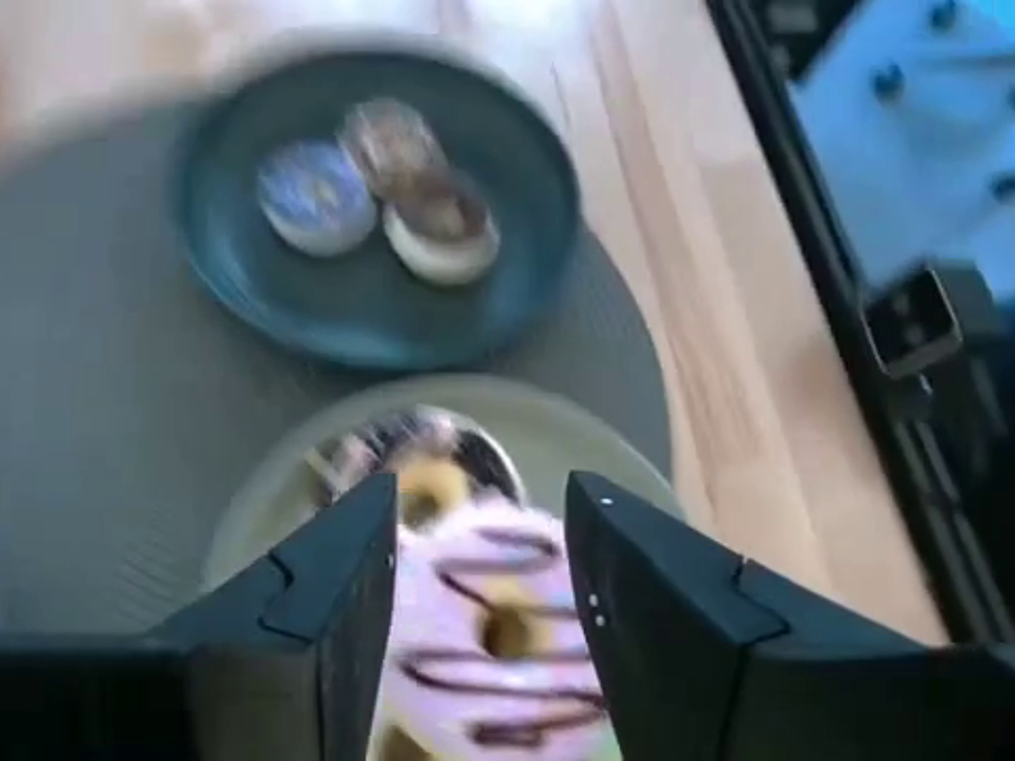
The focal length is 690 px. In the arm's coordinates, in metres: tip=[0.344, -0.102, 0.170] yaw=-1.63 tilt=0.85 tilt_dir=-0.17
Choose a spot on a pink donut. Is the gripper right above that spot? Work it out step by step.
Pink donut: pixel (462, 569)
Where the gripper would land: (413, 621)
Gap right in the image ≈ 0.014 m
Gap up in the image ≈ 0.015 m
Image right, in the arm's axes = (cos(yaw), sin(yaw)) = (cos(-1.63), sin(-1.63)) = (-0.059, -0.998)
Image up, in the arm's axes = (-sin(yaw), cos(yaw)) = (0.998, -0.059)
Move = gap right · image right + gap up · image up = 0.014 · (-0.059, -0.998) + 0.015 · (0.998, -0.059) = (0.014, -0.015) m
Target = tip + move = (0.344, -0.102) + (0.014, -0.015) = (0.358, -0.117) m
Length of the move = √(0.014² + (-0.015)²) = 0.021 m
Lined up (within 0.02 m)? 0.021 ≥ 0.02, so no
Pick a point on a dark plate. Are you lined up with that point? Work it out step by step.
Dark plate: pixel (343, 307)
Where the gripper would land: (413, 621)
Gap right in the image ≈ -0.027 m
Gap up in the image ≈ 0.138 m
Image right, in the arm's axes = (cos(yaw), sin(yaw)) = (cos(-1.63), sin(-1.63)) = (-0.059, -0.998)
Image up, in the arm's axes = (-sin(yaw), cos(yaw)) = (0.998, -0.059)
Move = gap right · image right + gap up · image up = -0.027 · (-0.059, -0.998) + 0.138 · (0.998, -0.059) = (0.139, 0.019) m
Target = tip + move = (0.344, -0.102) + (0.139, 0.019) = (0.483, -0.083) m
Length of the move = √(0.139² + 0.019²) = 0.140 m
Lined up (within 0.02 m)? 0.140 ≥ 0.02, so no
